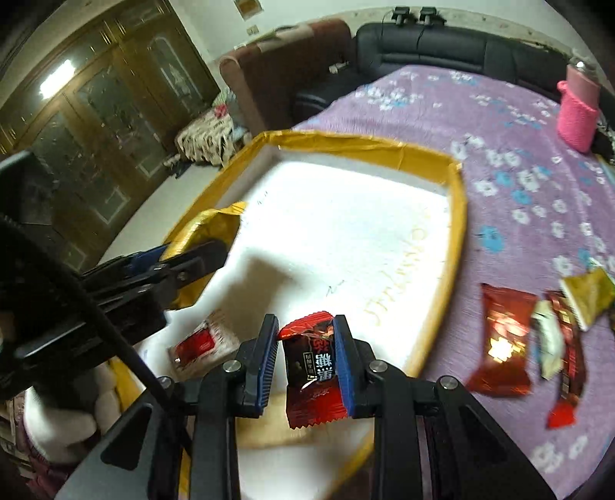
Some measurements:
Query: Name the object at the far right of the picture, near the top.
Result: It is a pink bottle.
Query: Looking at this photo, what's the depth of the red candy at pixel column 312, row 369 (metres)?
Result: 0.101 m.
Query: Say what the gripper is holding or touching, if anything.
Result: The gripper is holding a small candy in a red and black wrapper.
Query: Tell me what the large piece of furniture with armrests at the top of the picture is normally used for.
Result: It is a sofa, which is normally used for sitting on.
